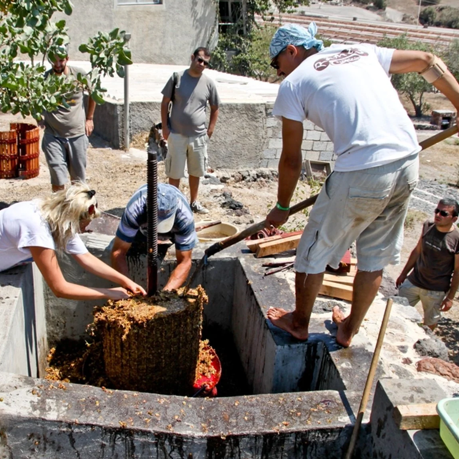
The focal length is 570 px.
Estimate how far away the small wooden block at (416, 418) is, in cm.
222.5
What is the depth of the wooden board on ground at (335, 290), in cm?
384.6
